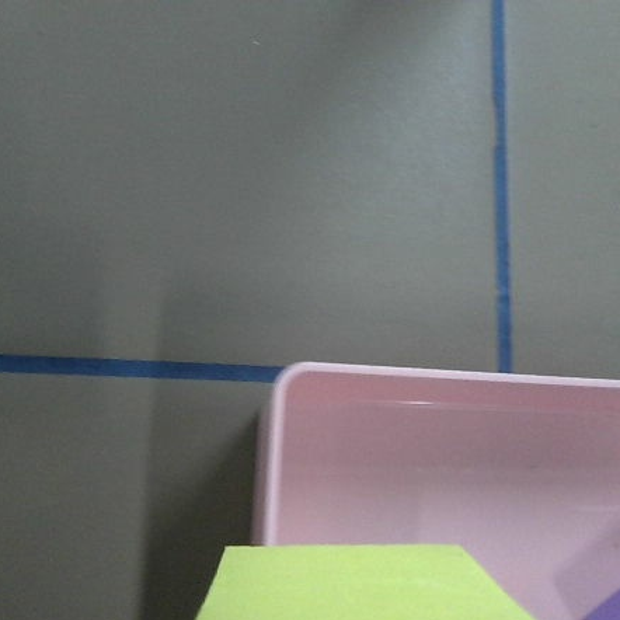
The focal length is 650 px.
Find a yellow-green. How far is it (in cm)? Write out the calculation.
Pixel: (298, 609)
Edges: (201, 608), (522, 608)
Span in pixels = 522 − 201 = 321 px
True span ≈ 6.2 cm
Distance = focal length × true span ÷ span in pixels = 650 × 6.2 ÷ 321 = 12.6 cm
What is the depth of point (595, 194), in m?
0.445
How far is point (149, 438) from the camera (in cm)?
36.4
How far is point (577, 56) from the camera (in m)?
0.460
